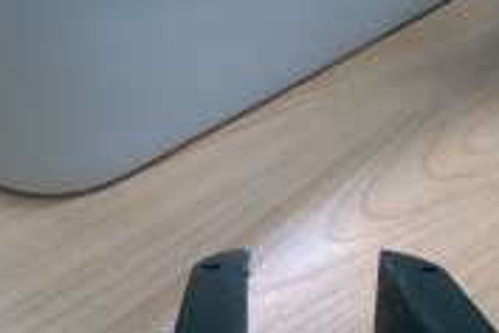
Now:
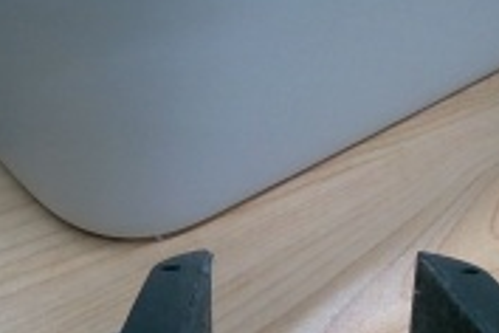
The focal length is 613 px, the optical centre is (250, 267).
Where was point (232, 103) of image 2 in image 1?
[130, 44]
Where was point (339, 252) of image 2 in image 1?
[265, 196]
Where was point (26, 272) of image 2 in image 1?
out of view
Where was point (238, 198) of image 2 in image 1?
[158, 147]
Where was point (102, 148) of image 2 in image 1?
out of view
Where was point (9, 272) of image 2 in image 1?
out of view
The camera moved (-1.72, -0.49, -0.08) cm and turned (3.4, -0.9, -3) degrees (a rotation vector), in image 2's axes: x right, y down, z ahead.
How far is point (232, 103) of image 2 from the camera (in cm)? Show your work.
In image 1: (130, 44)
Lens distortion: small
Without the rotation = (130, 44) rotated by (-3.4, 0.9, 3) degrees = (153, 79)
Disparity in x = 153 - 232 = -79 px
Pixels from centre = 153 - 250 = -97 px
Depth = (focal length × move right - pixels from centre × move ahead) / disparity = (613 × (-1.72) - (-97) × (-0.08)) / (-79) = (-1054.36 - 7.76) / (-79) = -1062.12 / (-79) = 13.4 cm
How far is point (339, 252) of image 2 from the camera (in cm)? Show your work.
In image 1: (265, 196)
Lens distortion: small
Without the rotation = (265, 196) rotated by (-3.4, 0.9, 3) degrees = (277, 234)
Disparity in x = 277 - 339 = -62 px
Pixels from centre = 277 - 250 = 27 px
Depth = (focal length × move right - pixels from centre × move ahead) / disparity = (613 × (-1.72) - 27 × (-0.08)) / (-62) = (-1054.36 - (-2.16)) / (-62) = -1052.2 / (-62) = 17.0 cm
